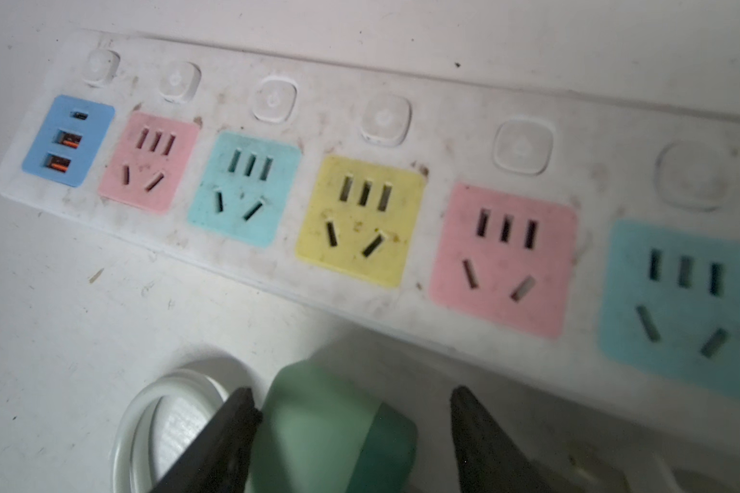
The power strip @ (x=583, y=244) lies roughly 7.7 centimetres from the fingertips.
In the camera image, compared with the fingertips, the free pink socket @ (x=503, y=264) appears higher.
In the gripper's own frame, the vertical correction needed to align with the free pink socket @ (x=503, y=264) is 3.7 centimetres up.
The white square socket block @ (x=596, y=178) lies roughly 9.1 centimetres from the fingertips.
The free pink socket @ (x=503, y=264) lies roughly 5.8 centimetres from the fingertips.
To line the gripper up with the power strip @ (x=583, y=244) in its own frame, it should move 6.2 centimetres right and 4.3 centimetres up.
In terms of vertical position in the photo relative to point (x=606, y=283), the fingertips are further down.
